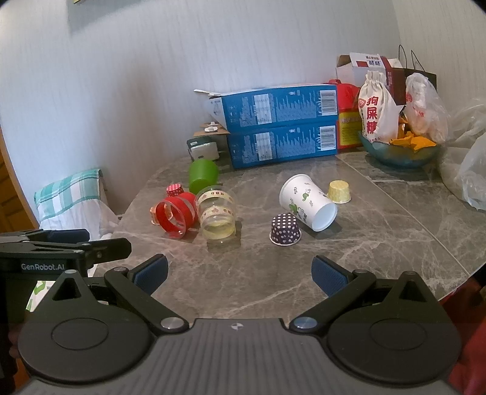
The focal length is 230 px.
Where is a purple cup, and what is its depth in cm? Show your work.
Pixel: (285, 233)
Edge pixels: (285, 213), (285, 246)
Size in pixels = 246 - 213 = 33 px
Physical size ≈ 4.9 cm
Depth = focal length · physical size / size in pixels = 230 · 4.9 / 33 = 34.2 cm
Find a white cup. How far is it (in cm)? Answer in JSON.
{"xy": [306, 202], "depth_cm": 32.1}
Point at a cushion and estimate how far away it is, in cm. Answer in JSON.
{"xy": [70, 197], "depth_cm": 75.0}
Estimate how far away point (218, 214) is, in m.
0.331
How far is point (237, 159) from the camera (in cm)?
60.1
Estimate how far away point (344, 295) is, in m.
0.070
